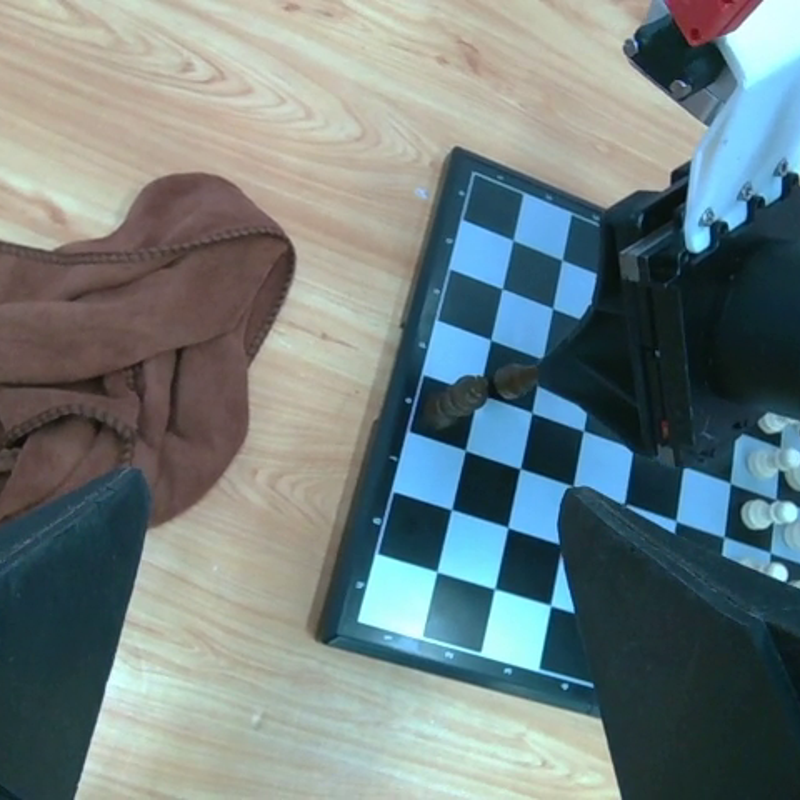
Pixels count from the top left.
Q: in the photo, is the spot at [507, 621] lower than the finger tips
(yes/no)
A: Yes
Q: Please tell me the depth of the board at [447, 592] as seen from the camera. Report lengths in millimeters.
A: 350
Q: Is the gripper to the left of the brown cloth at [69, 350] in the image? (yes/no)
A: No
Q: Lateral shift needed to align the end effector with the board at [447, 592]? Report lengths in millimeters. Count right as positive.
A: +45
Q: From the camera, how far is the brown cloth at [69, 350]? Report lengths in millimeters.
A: 312
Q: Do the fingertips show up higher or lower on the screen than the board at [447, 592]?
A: Higher
